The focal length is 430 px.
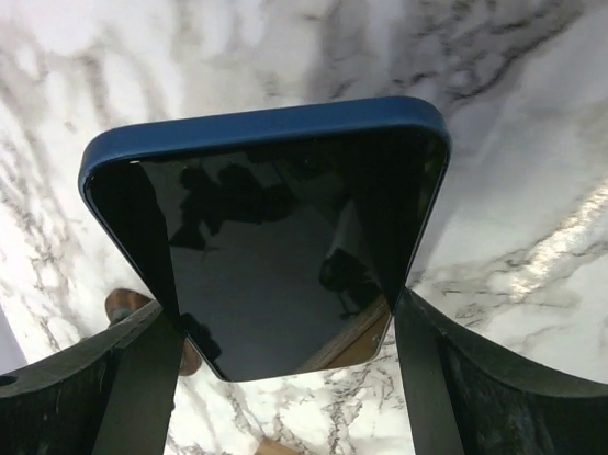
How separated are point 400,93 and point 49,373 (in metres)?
0.127

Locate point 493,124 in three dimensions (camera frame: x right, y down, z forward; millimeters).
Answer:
(61, -33, 138)

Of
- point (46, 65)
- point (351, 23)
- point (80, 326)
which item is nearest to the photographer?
point (351, 23)

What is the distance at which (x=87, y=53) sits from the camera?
0.672 feet

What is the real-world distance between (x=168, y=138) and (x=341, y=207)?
3.9 cm

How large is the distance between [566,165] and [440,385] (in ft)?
0.289

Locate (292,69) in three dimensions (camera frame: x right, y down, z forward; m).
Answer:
(-0.004, -0.058, 0.161)

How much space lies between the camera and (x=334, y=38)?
147 mm

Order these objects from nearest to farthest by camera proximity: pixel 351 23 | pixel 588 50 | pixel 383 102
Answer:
pixel 383 102, pixel 588 50, pixel 351 23

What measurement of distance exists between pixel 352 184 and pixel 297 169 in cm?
1.2

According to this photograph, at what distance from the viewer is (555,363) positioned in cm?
18.2

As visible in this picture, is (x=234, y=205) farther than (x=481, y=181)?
No

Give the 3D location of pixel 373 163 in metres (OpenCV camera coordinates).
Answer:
(0.013, -0.012, 0.084)

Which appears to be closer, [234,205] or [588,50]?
[234,205]

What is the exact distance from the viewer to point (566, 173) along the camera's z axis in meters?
0.137

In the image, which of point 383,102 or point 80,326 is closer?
point 383,102

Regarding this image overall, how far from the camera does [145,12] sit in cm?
17.6

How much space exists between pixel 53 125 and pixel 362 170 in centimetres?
23.4

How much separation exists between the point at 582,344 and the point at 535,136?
9.3 cm

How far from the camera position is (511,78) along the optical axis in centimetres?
12.8

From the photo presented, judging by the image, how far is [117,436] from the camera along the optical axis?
0.094 meters

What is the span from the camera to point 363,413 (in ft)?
0.919

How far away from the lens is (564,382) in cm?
6.6
